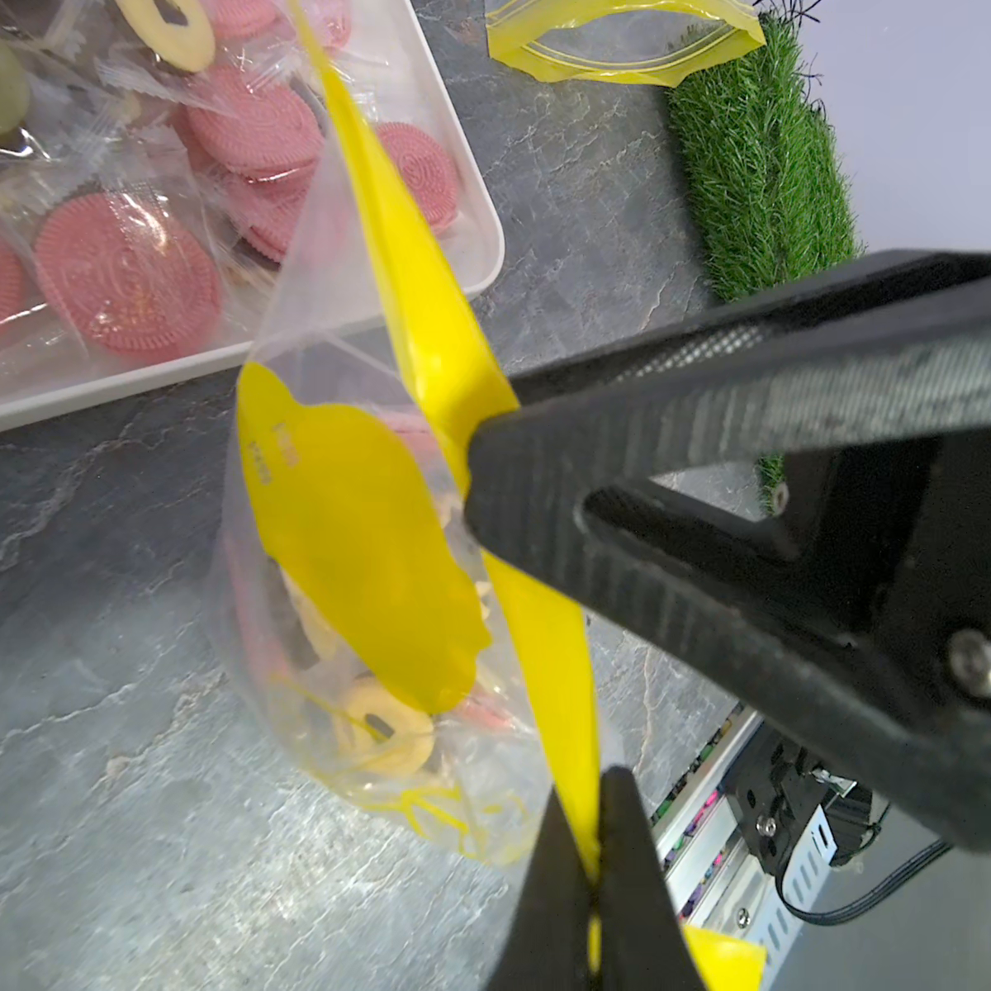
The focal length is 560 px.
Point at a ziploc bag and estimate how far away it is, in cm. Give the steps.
Location: (559, 39)
Endpoints: (488, 43), (763, 43)
Size in the image = 763 − 488 = 275 px
Real size ≈ 16.0 cm
Distance = focal length × real size / size in the image = 560 × 16.0 / 275 = 32.6 cm
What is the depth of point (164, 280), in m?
0.175
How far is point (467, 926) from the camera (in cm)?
23.5
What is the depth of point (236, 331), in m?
0.199
